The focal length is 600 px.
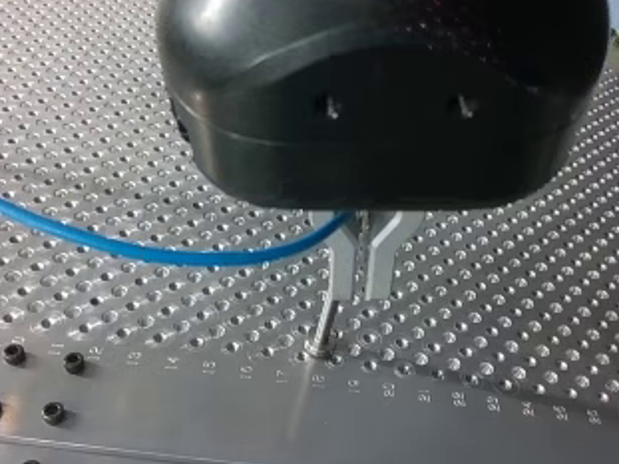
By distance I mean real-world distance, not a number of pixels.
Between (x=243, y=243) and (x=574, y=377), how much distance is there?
22.3cm

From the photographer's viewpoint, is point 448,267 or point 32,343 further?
point 448,267

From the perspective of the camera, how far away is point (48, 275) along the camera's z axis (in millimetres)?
356

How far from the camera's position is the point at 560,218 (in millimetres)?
494

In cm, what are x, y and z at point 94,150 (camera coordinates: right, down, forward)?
(-16.0, -6.1, 45.5)

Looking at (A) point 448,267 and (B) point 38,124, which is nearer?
(A) point 448,267

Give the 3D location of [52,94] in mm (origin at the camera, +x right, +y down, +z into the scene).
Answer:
(-211, -113, 503)

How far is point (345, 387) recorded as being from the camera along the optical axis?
0.330 metres

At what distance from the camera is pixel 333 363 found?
342 millimetres

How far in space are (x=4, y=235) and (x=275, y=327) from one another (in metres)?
0.176

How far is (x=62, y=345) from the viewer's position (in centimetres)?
32.0

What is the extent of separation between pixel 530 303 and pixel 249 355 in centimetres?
19.9

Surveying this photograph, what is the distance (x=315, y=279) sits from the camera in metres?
0.390

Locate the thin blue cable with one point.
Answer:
[84, 235]

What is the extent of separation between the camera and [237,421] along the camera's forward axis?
304 millimetres

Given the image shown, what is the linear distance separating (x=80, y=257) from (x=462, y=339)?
0.787 feet

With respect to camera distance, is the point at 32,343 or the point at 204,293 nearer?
the point at 32,343

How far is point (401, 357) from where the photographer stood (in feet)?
1.158

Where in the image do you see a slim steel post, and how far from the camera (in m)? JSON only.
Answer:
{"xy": [325, 329], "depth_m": 0.337}
